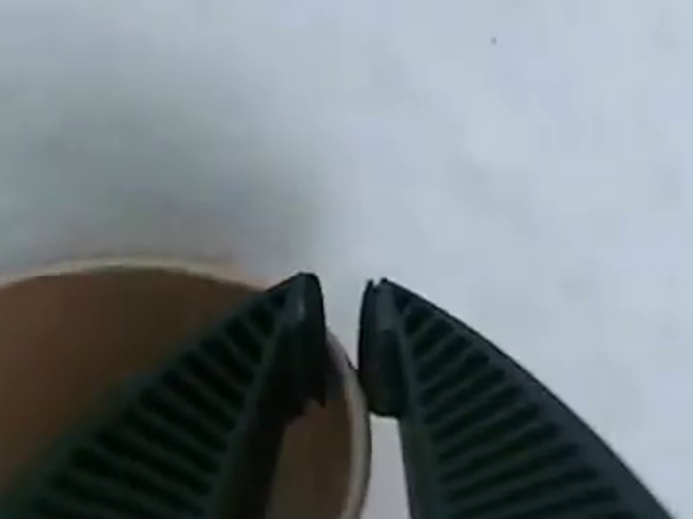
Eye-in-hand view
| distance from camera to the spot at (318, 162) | 14.6 centimetres |
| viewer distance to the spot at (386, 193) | 14.9 centimetres |
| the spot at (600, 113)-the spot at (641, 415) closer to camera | the spot at (600, 113) |
